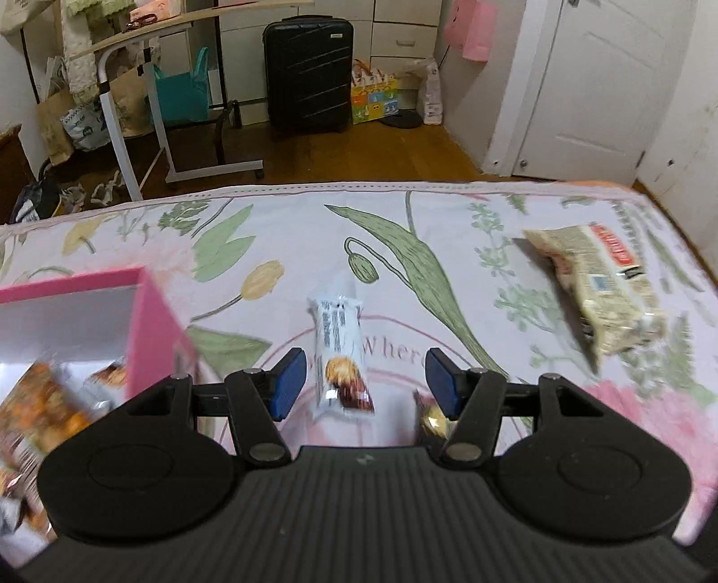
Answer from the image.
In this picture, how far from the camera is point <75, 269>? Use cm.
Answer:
Roughly 29.2 centimeters
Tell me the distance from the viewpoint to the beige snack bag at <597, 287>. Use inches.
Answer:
Roughly 10.0 inches
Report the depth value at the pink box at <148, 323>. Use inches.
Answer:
Roughly 6.2 inches
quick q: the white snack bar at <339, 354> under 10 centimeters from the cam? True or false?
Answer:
False
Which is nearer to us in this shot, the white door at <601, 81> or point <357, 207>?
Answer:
Point <357, 207>
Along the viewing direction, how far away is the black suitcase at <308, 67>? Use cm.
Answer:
Roughly 114.3 centimeters
